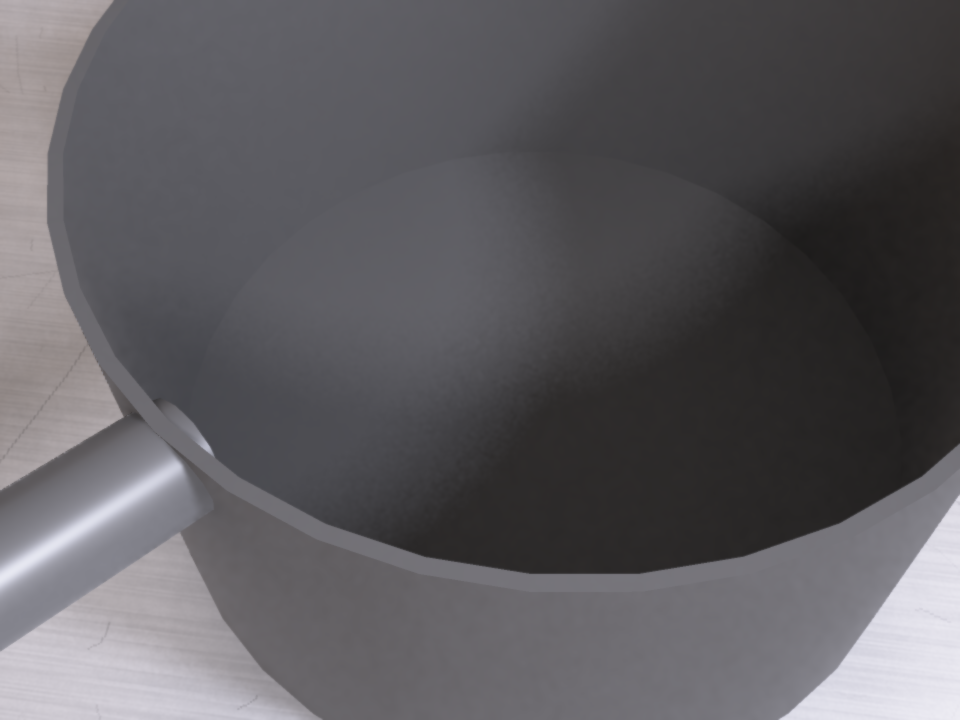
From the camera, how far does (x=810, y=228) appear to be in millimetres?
377

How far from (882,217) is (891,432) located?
0.056 meters

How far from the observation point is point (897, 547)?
23.5 centimetres

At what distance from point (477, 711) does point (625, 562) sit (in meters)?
0.080

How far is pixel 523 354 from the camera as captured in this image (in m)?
0.366

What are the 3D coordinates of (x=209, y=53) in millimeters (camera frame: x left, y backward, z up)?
(64, -318, 73)

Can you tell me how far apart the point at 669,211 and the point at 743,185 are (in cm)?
2.3

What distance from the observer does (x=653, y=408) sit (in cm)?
35.6

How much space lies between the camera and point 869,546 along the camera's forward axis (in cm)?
22.3

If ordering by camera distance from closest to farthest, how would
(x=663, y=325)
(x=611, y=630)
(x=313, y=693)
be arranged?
(x=611, y=630), (x=313, y=693), (x=663, y=325)

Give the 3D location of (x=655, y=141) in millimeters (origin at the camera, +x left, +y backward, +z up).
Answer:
(-52, -394, 64)

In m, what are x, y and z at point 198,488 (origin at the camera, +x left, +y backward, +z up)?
(0.047, -0.225, -0.022)

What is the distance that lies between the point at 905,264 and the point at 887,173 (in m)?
0.024

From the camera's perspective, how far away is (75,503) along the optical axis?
21.3 centimetres

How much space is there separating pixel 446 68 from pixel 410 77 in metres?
0.011

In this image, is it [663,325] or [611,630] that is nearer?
[611,630]

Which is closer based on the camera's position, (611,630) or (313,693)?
(611,630)

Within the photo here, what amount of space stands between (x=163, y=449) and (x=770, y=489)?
176mm

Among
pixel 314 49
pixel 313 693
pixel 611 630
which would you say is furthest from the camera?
pixel 314 49

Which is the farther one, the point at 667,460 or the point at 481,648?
the point at 667,460

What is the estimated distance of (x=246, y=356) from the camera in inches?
14.38

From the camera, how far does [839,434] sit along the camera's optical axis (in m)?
0.351

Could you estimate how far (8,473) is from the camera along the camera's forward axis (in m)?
0.350
